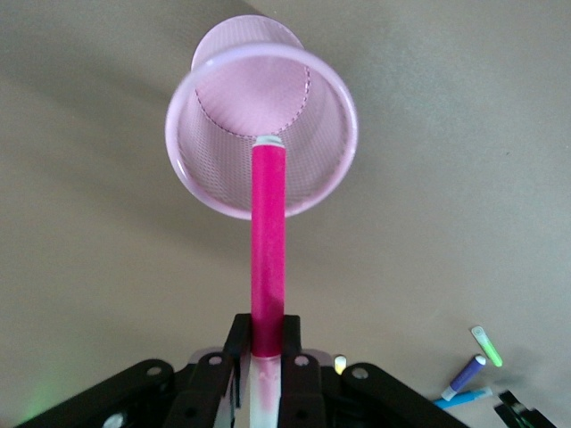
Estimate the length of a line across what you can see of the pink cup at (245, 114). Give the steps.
Actual size ≈ 8.7 cm
Edges: (181, 83), (348, 166)
Apparent size = √((348 − 181)² + (166 − 83)²) = 186 px
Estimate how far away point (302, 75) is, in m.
0.23
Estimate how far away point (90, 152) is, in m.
0.25
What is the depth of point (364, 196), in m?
0.31
